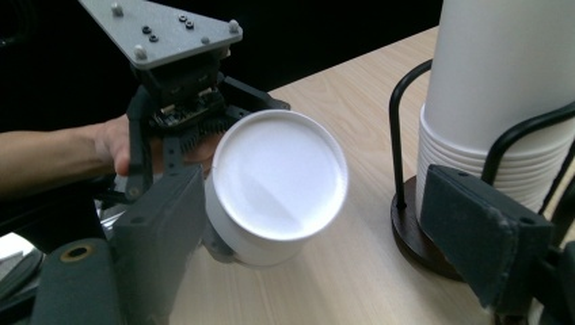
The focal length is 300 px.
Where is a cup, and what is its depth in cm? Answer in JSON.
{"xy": [275, 182], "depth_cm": 11.6}
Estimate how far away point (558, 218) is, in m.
0.12
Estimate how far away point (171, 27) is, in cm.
16.5
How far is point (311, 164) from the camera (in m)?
0.12
